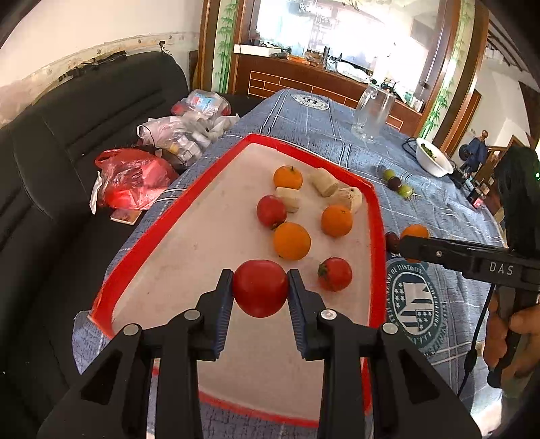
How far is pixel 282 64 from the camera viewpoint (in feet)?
3.043

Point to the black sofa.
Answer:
(84, 118)

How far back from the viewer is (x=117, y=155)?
1.616 feet

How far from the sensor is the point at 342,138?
1.400 feet

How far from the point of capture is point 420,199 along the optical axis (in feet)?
1.077

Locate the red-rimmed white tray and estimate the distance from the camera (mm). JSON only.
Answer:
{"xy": [142, 243], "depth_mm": 141}

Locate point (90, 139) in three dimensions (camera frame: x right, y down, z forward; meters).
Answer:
(-0.634, -0.305, 0.539)

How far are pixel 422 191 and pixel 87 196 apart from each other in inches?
39.09

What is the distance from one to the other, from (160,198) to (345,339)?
0.752 ft

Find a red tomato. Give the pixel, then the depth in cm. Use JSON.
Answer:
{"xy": [260, 289], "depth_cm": 10.1}

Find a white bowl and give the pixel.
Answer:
(434, 159)

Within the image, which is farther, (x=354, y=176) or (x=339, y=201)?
(x=354, y=176)

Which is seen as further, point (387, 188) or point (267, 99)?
point (267, 99)

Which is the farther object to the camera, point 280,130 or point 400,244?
point 280,130

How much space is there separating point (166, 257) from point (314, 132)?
39.4 centimetres

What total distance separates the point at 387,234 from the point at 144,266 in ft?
0.897

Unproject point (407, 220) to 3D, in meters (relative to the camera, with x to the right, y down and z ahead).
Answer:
(0.243, -0.001, 0.280)

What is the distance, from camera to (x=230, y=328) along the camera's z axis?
0.139 metres

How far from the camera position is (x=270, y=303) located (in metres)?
0.102

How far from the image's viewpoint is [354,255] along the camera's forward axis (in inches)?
8.25

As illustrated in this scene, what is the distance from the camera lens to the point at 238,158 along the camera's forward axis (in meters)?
0.267
